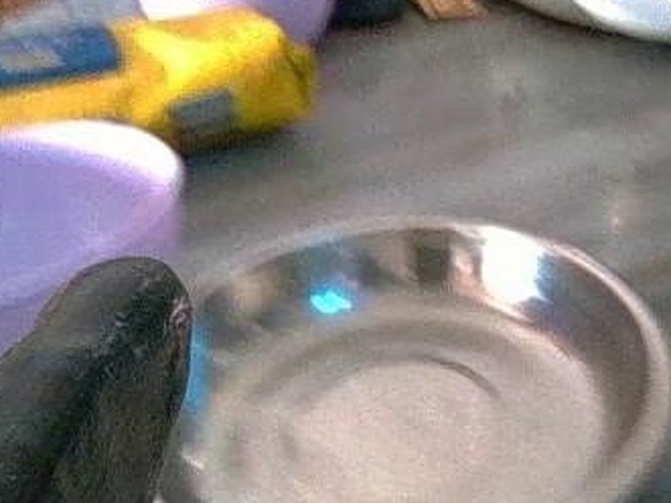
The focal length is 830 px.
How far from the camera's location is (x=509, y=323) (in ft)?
0.904

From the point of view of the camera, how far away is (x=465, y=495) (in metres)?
0.228

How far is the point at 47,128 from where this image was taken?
33.9 cm

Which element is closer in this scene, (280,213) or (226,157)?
(280,213)

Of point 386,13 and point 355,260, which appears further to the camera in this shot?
point 386,13

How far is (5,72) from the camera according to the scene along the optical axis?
42.2cm

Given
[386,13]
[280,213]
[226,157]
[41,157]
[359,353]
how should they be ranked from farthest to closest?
[386,13] → [226,157] → [280,213] → [41,157] → [359,353]

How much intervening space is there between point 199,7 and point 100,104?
137 mm

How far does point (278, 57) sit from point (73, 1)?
0.217 metres

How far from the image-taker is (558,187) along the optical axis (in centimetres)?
38.0

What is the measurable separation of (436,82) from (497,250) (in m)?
0.258

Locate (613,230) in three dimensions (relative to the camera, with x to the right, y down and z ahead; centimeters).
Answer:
(11.7, -0.9, 33.9)

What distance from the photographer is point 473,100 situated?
1.590ft

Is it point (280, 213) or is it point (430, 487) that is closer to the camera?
point (430, 487)

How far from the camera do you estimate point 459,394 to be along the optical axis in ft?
0.862

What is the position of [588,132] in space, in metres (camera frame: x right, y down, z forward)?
(0.134, -0.063, 0.427)

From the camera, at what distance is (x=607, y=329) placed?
246 mm

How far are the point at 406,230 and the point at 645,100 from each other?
23.2 centimetres

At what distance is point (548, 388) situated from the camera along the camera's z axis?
25.1 cm

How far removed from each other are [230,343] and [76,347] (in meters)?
0.203

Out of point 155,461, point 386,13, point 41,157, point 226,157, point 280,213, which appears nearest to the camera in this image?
point 155,461

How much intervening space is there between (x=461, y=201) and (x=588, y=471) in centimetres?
18.1

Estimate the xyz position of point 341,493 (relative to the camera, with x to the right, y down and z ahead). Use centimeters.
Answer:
(0.2, 7.0, 23.7)
